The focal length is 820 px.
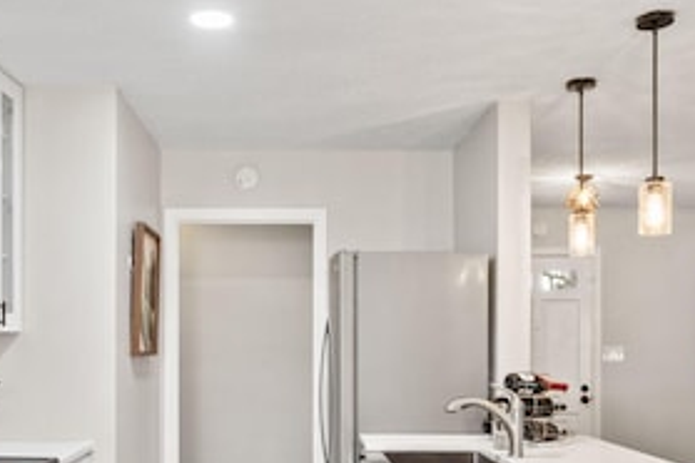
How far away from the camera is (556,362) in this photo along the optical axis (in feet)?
21.7

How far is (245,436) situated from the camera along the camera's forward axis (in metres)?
5.83

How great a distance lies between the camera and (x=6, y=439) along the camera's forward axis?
3.48 m

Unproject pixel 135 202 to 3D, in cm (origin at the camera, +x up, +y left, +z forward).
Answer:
(14, 108, 414)

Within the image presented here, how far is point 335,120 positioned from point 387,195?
0.79 metres

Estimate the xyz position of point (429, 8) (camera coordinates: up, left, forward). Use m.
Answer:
(0.75, -0.27, 2.97)

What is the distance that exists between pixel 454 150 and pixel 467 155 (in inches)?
12.2

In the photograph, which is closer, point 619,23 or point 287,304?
point 619,23

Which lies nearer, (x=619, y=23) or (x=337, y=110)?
(x=619, y=23)

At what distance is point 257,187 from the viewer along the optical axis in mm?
4917

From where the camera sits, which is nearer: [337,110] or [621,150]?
[337,110]

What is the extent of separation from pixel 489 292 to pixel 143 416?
188 centimetres

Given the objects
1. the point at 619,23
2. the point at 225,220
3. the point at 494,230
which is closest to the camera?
the point at 619,23

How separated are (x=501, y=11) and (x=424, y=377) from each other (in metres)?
1.74

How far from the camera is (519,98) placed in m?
4.02

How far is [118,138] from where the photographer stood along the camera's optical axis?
3.77 meters

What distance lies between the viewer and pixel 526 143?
405 cm

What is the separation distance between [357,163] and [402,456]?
2228mm

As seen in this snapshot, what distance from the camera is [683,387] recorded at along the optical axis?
7.07 metres

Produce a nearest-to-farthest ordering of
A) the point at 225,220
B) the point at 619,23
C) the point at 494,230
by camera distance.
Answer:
the point at 619,23, the point at 494,230, the point at 225,220

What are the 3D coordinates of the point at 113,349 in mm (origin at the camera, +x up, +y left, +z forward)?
(-529, 1047, 3542)

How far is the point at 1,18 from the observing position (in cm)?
296

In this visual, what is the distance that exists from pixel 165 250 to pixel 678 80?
2.82m
